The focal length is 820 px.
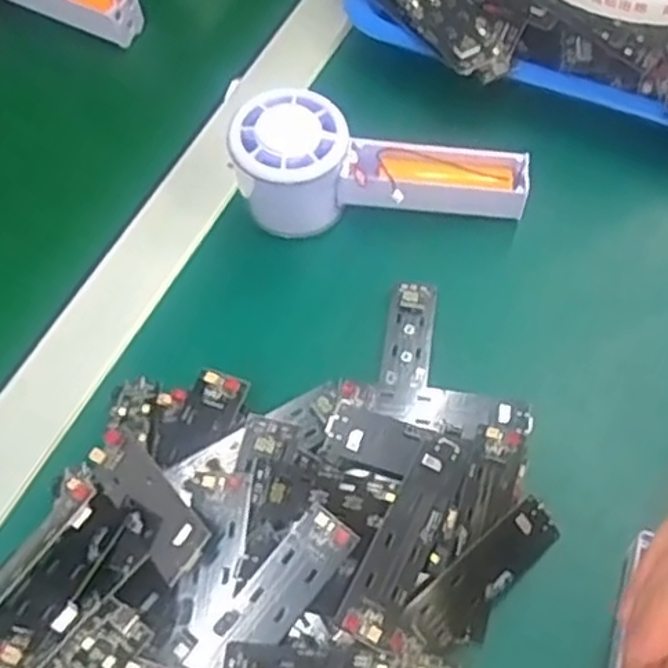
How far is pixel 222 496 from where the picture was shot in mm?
350

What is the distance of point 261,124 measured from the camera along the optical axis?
16.06 inches

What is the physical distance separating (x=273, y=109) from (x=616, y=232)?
192 mm

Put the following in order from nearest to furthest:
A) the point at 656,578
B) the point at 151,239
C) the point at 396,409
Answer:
the point at 656,578 → the point at 396,409 → the point at 151,239

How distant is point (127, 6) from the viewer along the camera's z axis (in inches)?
20.16

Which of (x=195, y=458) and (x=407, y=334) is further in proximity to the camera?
(x=407, y=334)

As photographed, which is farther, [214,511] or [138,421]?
[138,421]

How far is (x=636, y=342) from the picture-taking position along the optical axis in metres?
0.408

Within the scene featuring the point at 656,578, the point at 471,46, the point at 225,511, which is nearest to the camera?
the point at 656,578

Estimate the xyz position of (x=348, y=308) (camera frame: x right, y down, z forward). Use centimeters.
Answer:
(1.0, -1.4, 45.6)

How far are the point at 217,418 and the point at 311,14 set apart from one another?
26.6 cm

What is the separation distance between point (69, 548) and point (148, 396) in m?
0.083

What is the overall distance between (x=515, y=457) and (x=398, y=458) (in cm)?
5.3

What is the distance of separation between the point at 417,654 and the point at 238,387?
14.0 cm

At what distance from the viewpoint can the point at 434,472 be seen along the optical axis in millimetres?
361

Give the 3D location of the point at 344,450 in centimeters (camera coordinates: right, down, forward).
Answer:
(0.6, 5.2, 37.3)

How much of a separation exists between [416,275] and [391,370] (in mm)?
66

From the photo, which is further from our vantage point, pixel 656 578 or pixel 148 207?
pixel 148 207

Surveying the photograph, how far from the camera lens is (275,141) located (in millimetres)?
403

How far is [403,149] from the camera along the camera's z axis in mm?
424

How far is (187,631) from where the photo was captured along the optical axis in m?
0.337

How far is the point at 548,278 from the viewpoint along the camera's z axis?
1.398ft

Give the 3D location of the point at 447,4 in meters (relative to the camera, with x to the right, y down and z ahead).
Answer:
(0.066, -0.190, 0.461)
